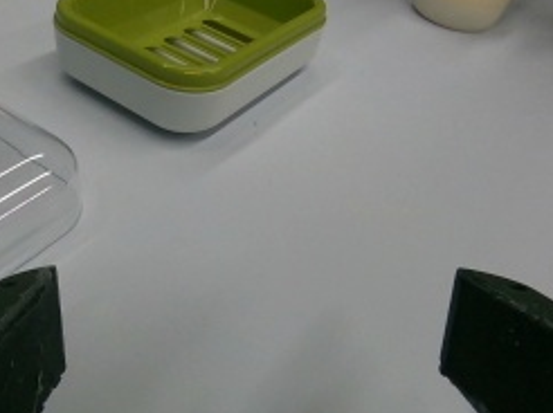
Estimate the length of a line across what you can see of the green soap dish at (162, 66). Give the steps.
Actual size: about 12.9 cm
Edges: (61, 62), (306, 62)
Size in pixels = 306 - 61 = 245 px
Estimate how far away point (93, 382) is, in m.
0.154
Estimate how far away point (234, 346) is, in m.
0.169
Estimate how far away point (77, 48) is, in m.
0.224
